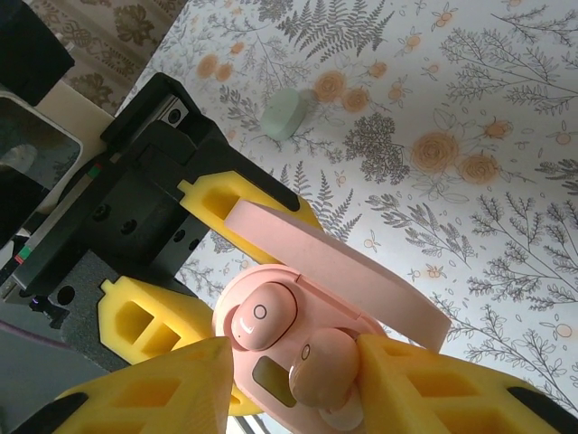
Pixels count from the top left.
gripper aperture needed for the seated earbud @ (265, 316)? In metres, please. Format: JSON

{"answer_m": 0.014}

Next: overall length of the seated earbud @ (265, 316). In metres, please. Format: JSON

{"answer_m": 0.021}

